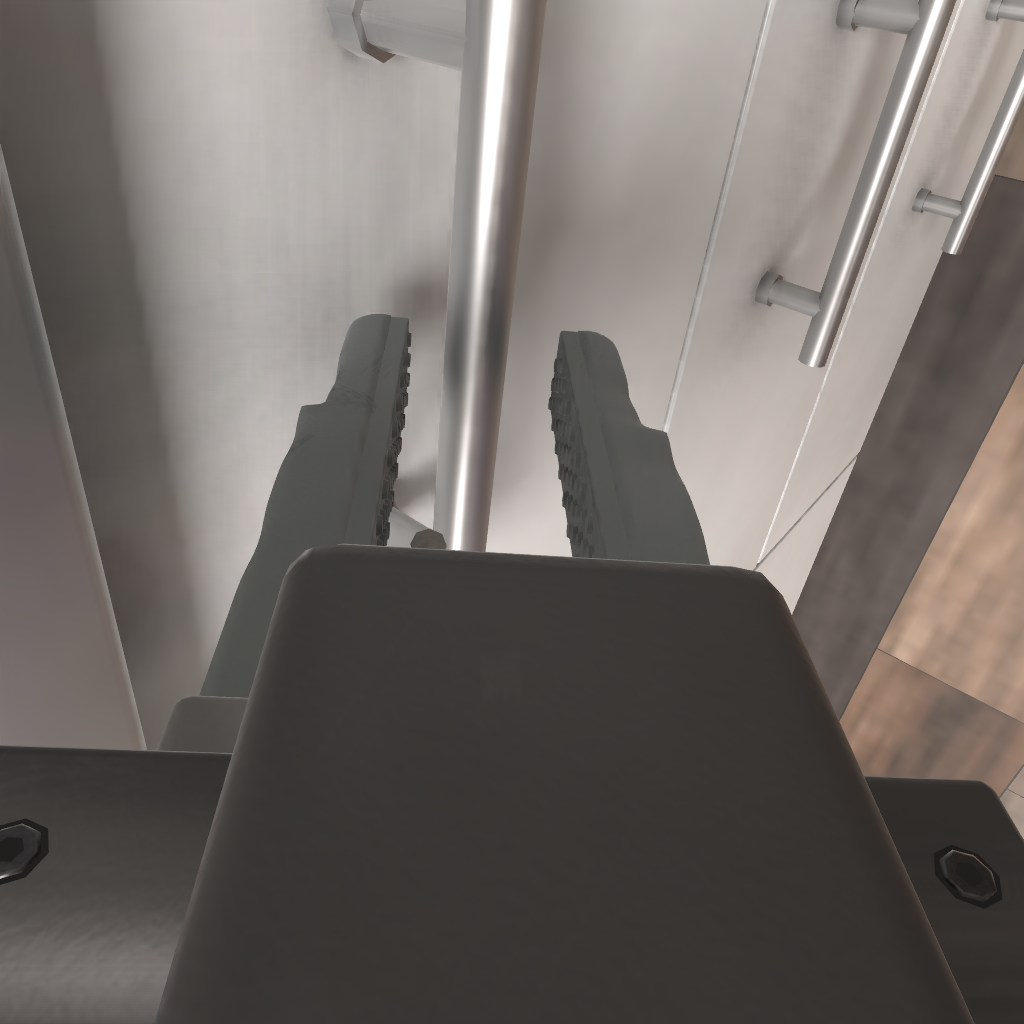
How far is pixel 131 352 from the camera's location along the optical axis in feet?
0.455

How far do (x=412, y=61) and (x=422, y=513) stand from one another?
0.114 meters

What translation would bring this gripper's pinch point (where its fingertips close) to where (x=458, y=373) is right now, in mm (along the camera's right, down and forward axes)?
(-4, 3, -7)

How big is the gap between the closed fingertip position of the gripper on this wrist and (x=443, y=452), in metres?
0.020

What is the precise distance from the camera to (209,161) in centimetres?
13.5

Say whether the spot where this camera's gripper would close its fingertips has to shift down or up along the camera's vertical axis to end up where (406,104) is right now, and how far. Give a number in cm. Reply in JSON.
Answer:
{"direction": "up", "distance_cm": 5.0}

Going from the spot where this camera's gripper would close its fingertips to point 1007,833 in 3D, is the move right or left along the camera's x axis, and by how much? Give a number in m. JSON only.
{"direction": "right", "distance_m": 0.044}

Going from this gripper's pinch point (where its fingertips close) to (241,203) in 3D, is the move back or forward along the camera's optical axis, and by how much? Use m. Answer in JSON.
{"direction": "back", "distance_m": 0.023}

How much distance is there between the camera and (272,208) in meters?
0.148

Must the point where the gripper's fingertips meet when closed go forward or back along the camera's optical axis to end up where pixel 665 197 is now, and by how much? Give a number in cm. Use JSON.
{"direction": "forward", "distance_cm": 9.9}

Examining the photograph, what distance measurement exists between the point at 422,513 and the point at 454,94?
0.107 metres

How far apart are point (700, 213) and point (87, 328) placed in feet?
0.727

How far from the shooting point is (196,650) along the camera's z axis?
18.3cm

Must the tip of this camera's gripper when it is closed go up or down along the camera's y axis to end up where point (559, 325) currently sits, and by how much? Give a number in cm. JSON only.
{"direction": "up", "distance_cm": 2.6}

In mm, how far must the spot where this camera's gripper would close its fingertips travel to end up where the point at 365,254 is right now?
34

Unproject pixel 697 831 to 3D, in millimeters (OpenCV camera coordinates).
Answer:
(8, 14, 37)

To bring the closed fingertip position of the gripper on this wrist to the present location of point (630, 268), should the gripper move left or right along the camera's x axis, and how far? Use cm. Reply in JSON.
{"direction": "right", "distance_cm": 4.4}

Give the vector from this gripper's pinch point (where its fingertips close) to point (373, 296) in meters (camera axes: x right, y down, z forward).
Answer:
(-0.024, -0.016, 0.013)

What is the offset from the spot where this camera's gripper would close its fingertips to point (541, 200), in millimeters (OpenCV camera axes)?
(14, -50, 46)

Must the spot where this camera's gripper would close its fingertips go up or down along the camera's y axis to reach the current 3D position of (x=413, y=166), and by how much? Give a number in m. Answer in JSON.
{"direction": "up", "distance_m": 0.041}
